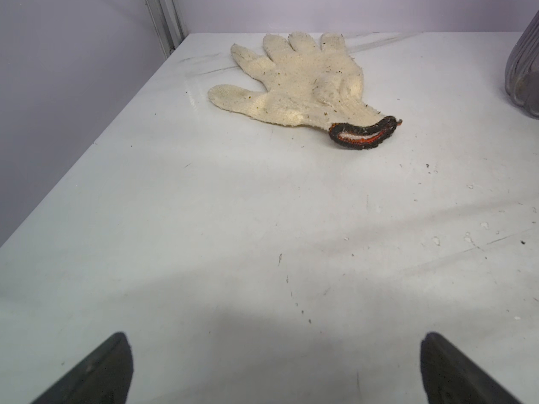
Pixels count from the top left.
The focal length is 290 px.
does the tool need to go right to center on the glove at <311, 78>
Yep.
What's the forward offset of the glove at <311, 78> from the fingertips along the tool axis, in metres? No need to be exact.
0.25 m.
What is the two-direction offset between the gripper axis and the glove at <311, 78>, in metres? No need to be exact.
0.03 m to the right, 0.05 m up.
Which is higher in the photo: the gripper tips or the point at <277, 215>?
The point at <277, 215>.
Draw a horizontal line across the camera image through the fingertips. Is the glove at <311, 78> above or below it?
Above.
